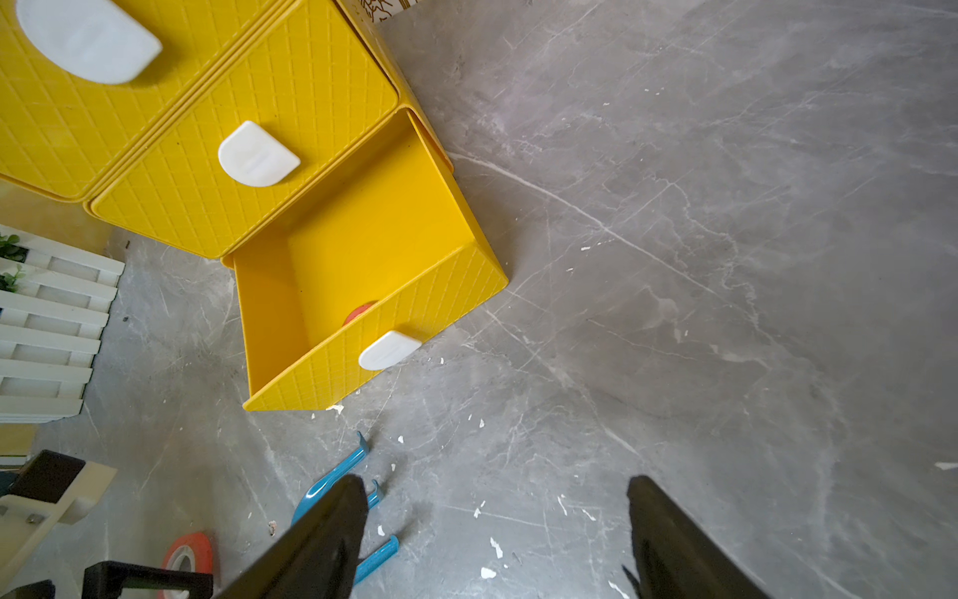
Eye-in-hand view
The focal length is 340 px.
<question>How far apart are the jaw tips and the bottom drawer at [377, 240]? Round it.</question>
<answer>Approx. 26 cm</answer>
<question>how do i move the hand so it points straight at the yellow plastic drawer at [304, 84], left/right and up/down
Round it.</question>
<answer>Left 11 cm, up 11 cm</answer>
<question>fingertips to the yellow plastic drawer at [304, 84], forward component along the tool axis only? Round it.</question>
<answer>Approx. 17 cm</answer>
